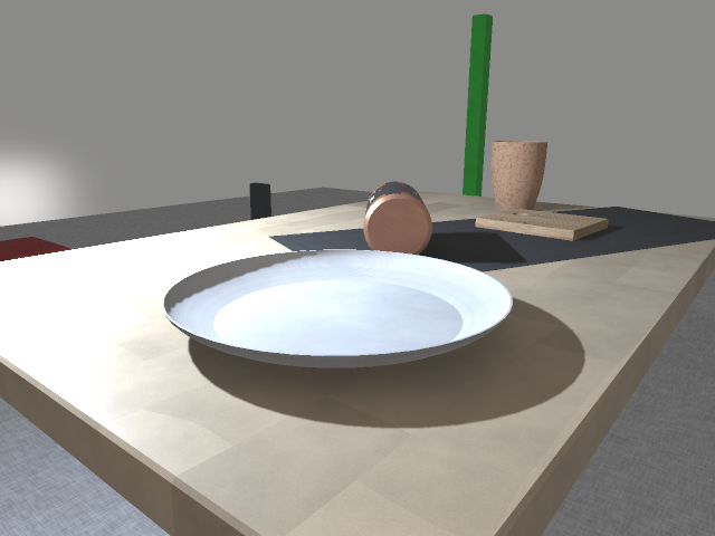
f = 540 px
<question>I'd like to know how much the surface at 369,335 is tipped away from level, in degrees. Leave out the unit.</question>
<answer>0</answer>
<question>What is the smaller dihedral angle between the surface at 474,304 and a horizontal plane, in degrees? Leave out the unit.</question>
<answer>26</answer>
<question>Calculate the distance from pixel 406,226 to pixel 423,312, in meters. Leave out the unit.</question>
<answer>0.157</answer>
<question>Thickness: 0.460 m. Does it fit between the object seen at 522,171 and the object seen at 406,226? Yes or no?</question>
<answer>No</answer>
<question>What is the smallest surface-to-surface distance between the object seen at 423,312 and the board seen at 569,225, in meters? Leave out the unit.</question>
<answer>0.261</answer>
